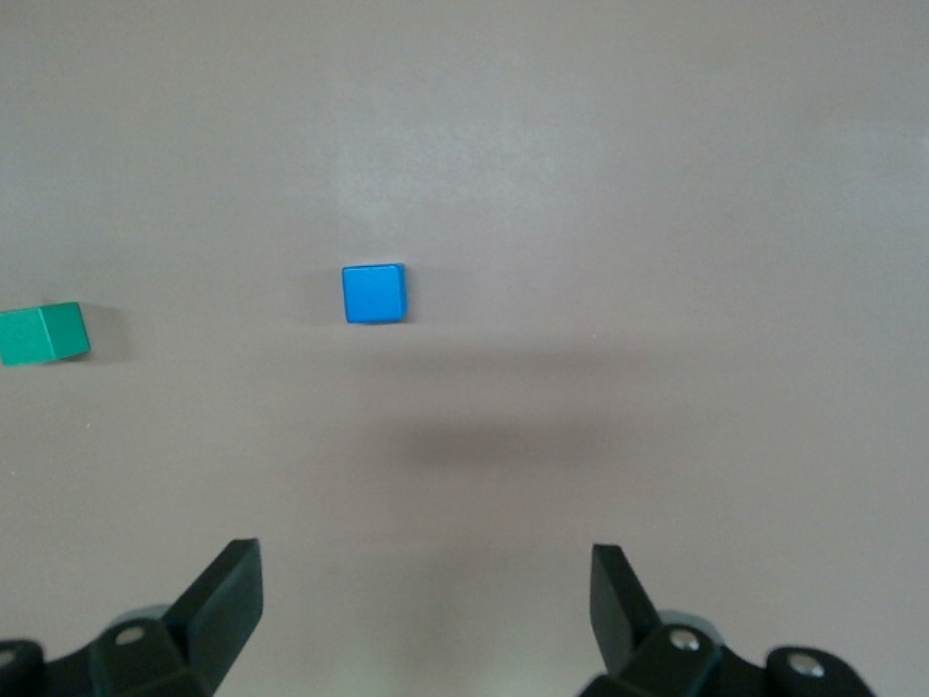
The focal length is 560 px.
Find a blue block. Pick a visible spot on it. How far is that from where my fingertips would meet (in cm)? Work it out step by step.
Where the fingertips would meet: pixel (431, 555), depth: about 16.4 cm
Blue block: pixel (375, 289), depth: about 49.3 cm
Ahead = object depth - fingertip depth = 49.3 - 16.4 = 32.9 cm
Right of the fingertips: about -7.1 cm
Down from the fingertips: about -11.3 cm
Straight-line distance = sqrt(ahead^2 + right^2 + down^2) = sqrt(32.9^2 + (-7.1)^2 + (-11.3)^2) = 35.5 cm
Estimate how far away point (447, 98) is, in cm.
50.8
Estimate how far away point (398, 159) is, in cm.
51.9
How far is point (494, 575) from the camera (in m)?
0.60
